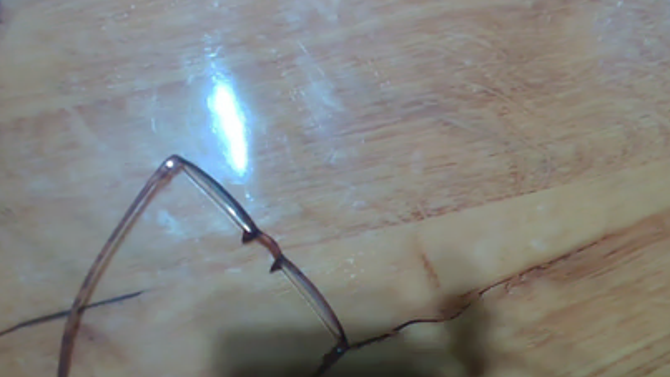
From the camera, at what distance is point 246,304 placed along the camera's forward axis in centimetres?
39.1

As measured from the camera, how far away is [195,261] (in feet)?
1.274

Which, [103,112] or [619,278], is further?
[619,278]

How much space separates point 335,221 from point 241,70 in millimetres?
94

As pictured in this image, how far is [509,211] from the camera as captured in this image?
41.3 centimetres

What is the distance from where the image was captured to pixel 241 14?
0.397 meters

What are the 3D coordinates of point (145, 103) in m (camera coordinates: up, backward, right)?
(0.044, -0.388, -0.099)

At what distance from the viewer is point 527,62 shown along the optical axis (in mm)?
417

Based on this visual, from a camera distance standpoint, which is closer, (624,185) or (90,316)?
(90,316)

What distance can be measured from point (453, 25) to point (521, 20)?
0.121ft

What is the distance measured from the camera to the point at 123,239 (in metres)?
0.384

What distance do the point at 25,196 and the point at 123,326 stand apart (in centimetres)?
8.4

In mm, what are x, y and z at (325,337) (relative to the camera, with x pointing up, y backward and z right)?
(-79, -396, -5)

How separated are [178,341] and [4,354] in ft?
0.295

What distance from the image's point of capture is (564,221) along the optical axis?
0.417m

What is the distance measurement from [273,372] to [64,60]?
0.644ft

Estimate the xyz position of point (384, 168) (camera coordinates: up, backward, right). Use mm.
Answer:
(10, -404, 26)

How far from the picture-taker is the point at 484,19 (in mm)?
415

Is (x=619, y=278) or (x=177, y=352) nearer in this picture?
(x=177, y=352)

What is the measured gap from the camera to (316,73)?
40.1 cm

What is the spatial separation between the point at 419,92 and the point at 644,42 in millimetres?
125
